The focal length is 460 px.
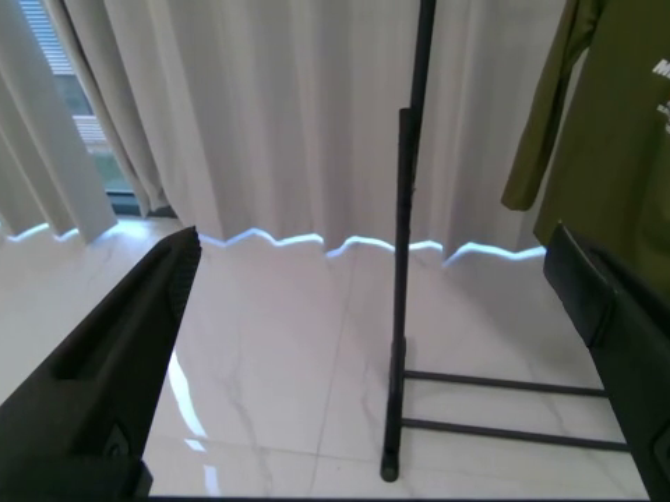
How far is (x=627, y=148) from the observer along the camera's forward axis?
2.308 ft

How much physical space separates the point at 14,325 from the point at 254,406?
851 millimetres

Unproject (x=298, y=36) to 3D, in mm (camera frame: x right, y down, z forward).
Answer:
(-102, -598, 1266)

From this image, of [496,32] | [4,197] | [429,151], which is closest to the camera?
[496,32]

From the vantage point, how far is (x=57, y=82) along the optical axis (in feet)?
4.841

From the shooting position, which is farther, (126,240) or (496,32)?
(126,240)

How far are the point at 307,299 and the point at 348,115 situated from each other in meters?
0.590

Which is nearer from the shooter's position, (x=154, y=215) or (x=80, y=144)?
(x=80, y=144)

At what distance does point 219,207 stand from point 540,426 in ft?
3.952

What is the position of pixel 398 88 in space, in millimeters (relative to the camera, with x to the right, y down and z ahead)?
(186, -473, 1322)

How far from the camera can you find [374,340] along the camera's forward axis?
132.3 cm

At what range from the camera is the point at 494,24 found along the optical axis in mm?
1177

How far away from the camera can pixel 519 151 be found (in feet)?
2.900

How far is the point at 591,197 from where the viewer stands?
30.90 inches

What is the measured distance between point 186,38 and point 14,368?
1.059 metres

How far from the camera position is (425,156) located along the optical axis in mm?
1441

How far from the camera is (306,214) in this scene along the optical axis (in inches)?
64.88

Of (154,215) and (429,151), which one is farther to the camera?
(154,215)

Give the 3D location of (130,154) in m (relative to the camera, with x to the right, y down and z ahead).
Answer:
(-0.714, -0.339, 1.587)

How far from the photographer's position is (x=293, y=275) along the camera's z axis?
154.6cm

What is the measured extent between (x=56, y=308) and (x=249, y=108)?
89.6 centimetres

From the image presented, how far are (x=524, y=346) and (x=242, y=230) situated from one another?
3.448 feet

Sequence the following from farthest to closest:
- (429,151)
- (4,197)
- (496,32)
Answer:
(4,197)
(429,151)
(496,32)
